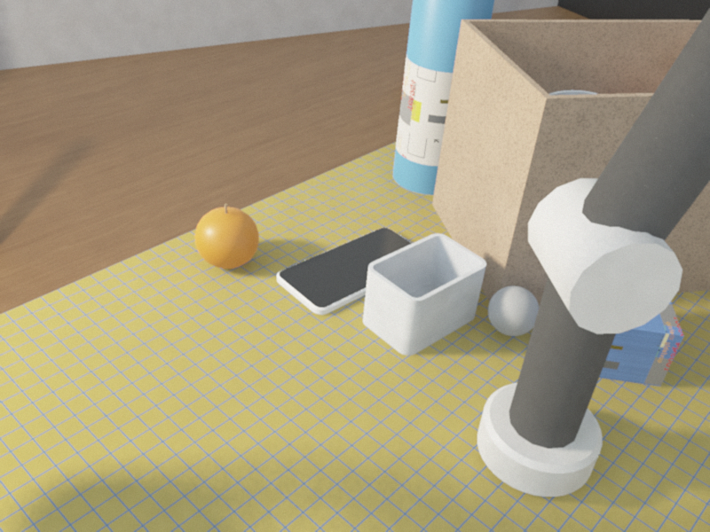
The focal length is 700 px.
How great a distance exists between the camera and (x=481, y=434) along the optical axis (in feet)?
1.765

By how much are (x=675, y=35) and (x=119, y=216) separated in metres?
1.679

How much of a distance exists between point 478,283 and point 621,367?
0.143 metres

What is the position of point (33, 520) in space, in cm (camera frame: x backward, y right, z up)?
(-47.3, -21.6, -17.1)

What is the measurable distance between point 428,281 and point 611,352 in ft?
0.620

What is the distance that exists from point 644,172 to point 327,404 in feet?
1.014

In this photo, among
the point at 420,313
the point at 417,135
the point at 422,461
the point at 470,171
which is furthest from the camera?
the point at 417,135

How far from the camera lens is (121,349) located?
610 millimetres

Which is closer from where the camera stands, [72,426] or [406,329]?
[72,426]

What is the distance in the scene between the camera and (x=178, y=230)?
6.708 ft

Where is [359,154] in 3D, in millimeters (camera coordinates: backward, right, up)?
(-2514, 17, 397)

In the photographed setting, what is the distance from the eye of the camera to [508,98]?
0.628m

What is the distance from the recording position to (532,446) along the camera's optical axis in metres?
0.511

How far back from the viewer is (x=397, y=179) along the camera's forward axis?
882 mm

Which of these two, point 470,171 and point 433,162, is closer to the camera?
point 470,171

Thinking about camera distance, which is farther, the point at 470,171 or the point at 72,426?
the point at 470,171

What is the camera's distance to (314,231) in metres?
0.781

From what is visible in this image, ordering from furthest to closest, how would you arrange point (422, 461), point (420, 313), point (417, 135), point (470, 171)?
point (417, 135)
point (470, 171)
point (420, 313)
point (422, 461)

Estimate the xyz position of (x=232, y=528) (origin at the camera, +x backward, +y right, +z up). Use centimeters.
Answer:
(-47.9, -8.4, -17.9)

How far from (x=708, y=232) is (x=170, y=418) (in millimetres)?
534

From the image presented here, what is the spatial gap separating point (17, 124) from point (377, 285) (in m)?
2.314

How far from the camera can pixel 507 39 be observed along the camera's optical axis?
73.5 cm

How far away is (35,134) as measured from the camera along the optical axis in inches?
97.01
